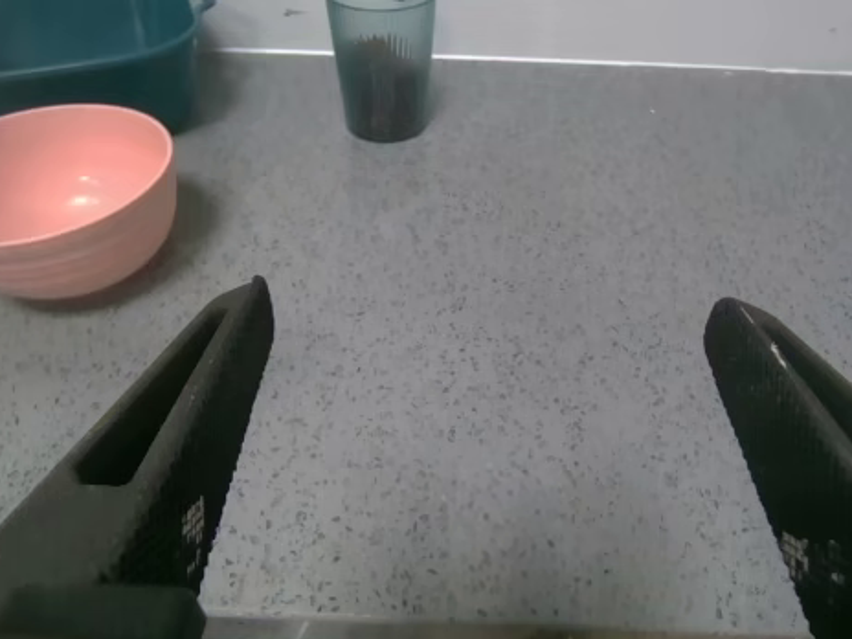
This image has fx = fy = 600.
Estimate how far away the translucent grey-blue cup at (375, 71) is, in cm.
47.3
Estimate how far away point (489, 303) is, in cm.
37.3
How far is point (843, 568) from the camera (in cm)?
7.9
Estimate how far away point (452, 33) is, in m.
0.61
